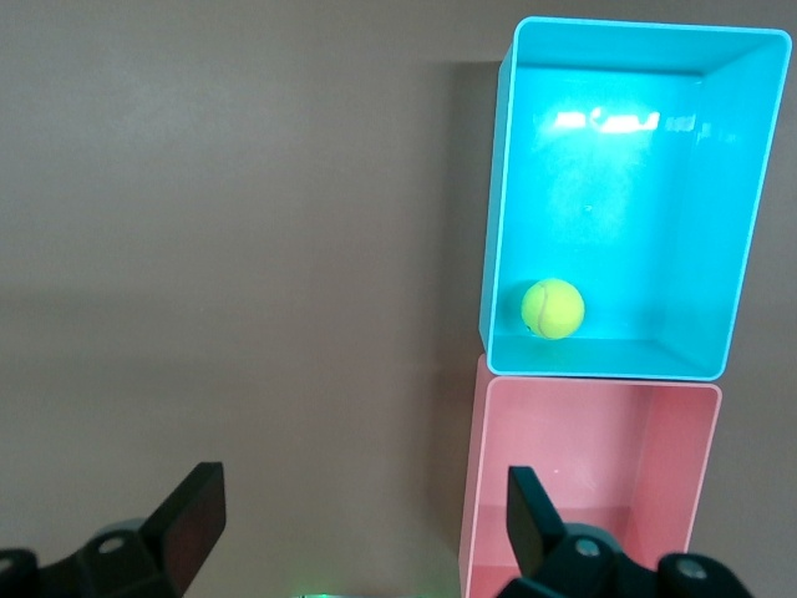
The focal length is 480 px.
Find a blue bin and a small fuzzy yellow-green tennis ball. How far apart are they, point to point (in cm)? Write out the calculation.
Blue bin: pixel (635, 127), depth ≈ 51.9 cm
Small fuzzy yellow-green tennis ball: pixel (552, 308), depth ≈ 50.0 cm
Offset in the image plane ≈ 21.9 cm
Depth offset = 51.9 - 50.0 = 1.9 cm
Distance = √(offset in the image plane² + depth offset²) = √(21.9² + 1.9²) = 22.0 cm
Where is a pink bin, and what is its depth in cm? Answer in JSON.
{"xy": [615, 449], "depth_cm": 60.4}
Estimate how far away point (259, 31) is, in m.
0.488
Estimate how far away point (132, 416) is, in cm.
58.1
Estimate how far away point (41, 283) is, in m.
0.541
